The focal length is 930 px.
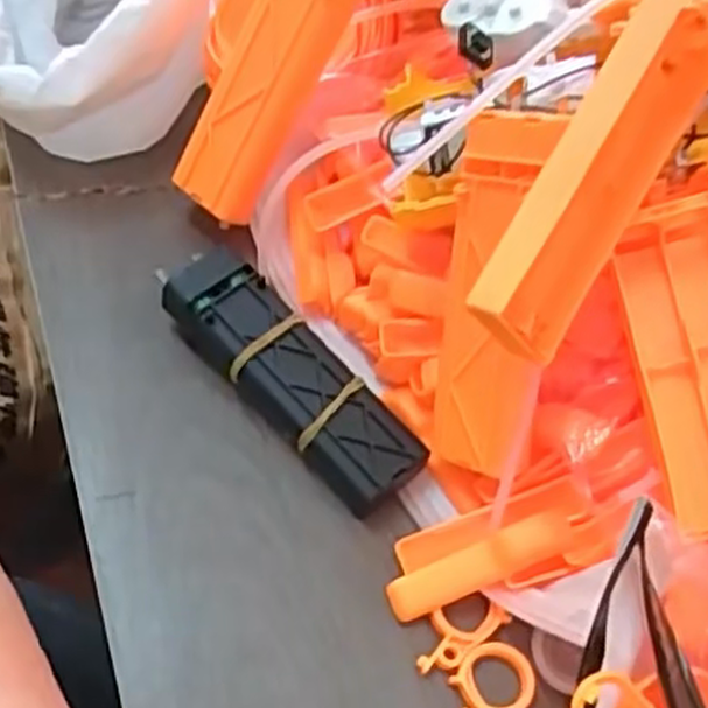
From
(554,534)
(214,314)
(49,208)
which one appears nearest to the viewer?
(554,534)

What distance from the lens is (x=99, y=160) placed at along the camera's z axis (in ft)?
1.259

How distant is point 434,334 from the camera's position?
32.9 cm

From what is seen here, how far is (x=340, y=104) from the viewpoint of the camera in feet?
1.191

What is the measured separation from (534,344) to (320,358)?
8.7cm

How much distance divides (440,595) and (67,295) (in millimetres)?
183

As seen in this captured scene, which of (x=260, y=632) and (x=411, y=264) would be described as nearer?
(x=260, y=632)

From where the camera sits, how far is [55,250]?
366 millimetres

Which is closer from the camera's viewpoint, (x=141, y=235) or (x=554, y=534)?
(x=554, y=534)

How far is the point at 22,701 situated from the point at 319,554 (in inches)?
4.64

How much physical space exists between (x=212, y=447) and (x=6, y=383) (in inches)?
9.52

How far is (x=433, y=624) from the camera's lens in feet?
0.972

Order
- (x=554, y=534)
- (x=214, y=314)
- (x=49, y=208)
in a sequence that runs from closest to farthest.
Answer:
1. (x=554, y=534)
2. (x=214, y=314)
3. (x=49, y=208)

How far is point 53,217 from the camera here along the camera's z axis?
0.372 metres

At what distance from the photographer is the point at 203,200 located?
1.188ft

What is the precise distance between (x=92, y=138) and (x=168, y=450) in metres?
0.137

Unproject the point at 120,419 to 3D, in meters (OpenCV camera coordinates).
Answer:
(-0.084, 0.024, 0.328)

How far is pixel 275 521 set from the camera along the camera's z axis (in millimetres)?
316

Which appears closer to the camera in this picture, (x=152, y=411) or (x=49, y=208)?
(x=152, y=411)

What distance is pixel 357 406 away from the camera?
0.320 m

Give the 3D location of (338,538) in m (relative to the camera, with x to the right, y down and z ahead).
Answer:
(-0.005, 0.064, 0.315)

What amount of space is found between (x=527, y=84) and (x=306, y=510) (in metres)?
0.152

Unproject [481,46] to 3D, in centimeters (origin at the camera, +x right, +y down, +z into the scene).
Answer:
(3.9, -9.5, 31.0)
